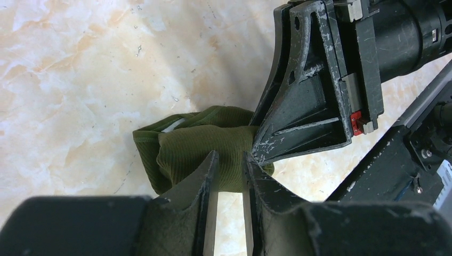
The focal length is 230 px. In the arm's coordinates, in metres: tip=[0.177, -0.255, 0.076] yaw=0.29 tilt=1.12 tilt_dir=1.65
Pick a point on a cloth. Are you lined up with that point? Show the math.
Cloth: pixel (211, 130)
Spot straight below the gripper: (222, 159)
Offset right in the image ≈ -0.006 m
Offset up in the image ≈ 0.022 m
Image right, in the arm's axes = (cos(yaw), sin(yaw)) = (cos(0.29), sin(0.29)) = (0.958, 0.286)
Image up, in the arm's axes = (-sin(yaw), cos(yaw)) = (-0.286, 0.958)
Move = offset right * image right + offset up * image up = -0.006 * (0.958, 0.286) + 0.022 * (-0.286, 0.958) = (-0.012, 0.019) m
Target = tip + move = (0.177, -0.255) + (-0.012, 0.019) = (0.165, -0.236) m
Length of the move = sqrt((-0.012)^2 + 0.019^2) = 0.022 m
Lined up (within 0.02 m)? 0.022 >= 0.02, so no
